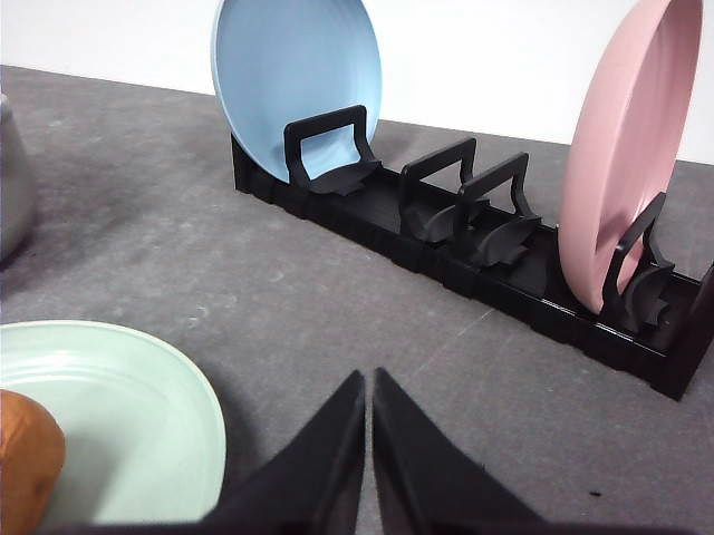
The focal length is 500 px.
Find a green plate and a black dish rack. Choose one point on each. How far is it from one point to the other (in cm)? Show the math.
Green plate: pixel (135, 409), depth ~ 25.4 cm
Black dish rack: pixel (492, 255), depth ~ 38.0 cm
Offset across the image ~ 22.5 cm
Depth offset = 38.0 - 25.4 = 12.6 cm
Distance = sqrt(offset across the image**2 + depth offset**2) = sqrt(22.5**2 + 12.6**2) = 25.8 cm
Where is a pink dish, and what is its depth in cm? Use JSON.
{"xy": [606, 188], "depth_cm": 24.4}
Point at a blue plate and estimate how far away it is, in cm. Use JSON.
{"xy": [291, 60], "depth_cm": 46.7}
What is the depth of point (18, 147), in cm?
33.1
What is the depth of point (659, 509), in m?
0.233
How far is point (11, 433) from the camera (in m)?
0.183
